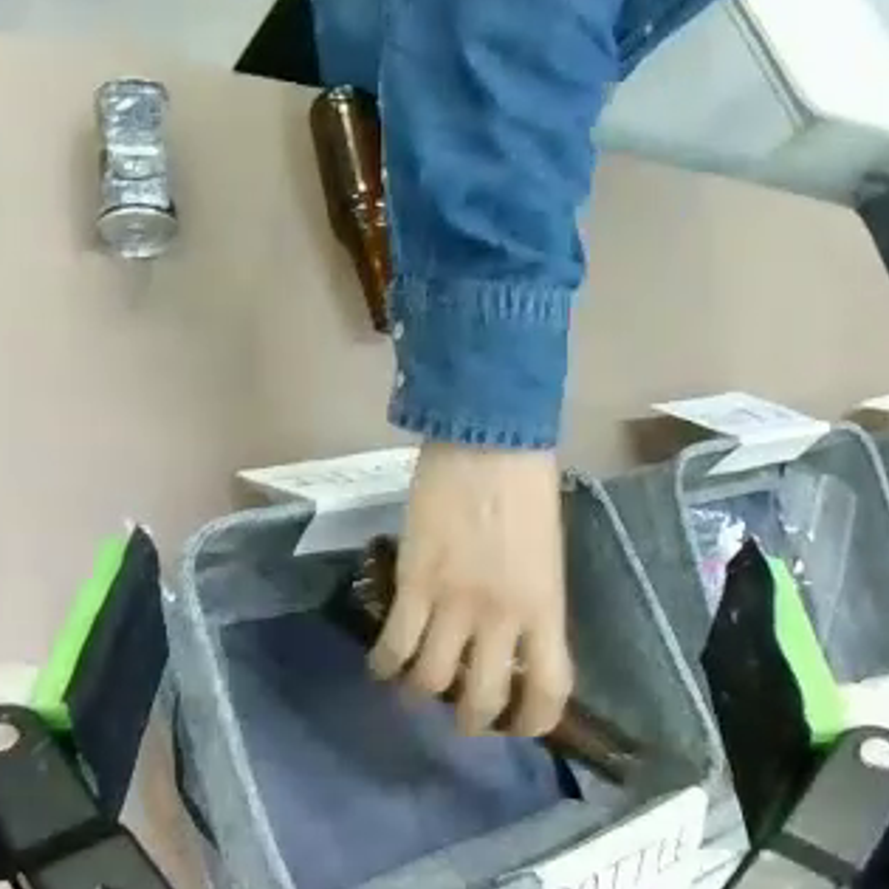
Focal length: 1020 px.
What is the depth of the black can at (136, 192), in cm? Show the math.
Physical span ≈ 11.8 cm
Edge pixels: (136, 80), (136, 258)
Span in the image = 258 - 80 = 178 px
Depth = focal length × physical span / span in the image = 1020 × 11.8 / 178 = 67.6 cm
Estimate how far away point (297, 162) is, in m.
0.784
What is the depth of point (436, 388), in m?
0.474
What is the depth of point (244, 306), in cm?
69.6
